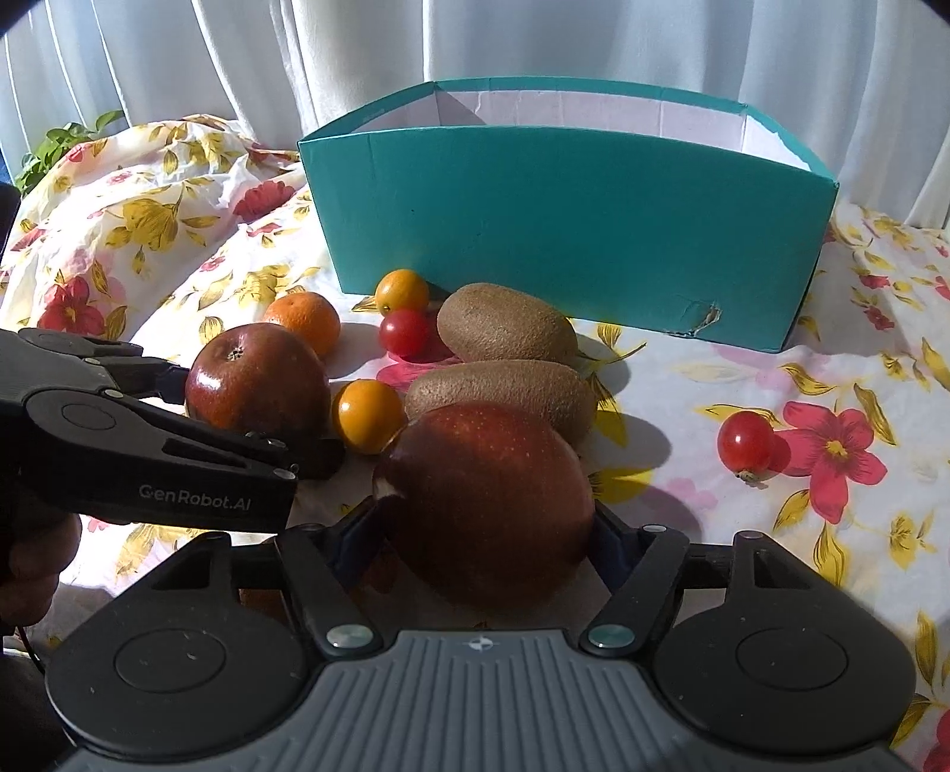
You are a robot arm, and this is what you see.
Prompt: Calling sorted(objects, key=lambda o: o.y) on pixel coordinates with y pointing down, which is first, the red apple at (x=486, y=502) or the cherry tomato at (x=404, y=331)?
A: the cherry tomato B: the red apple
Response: A

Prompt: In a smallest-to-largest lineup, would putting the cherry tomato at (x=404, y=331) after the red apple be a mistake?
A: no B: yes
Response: B

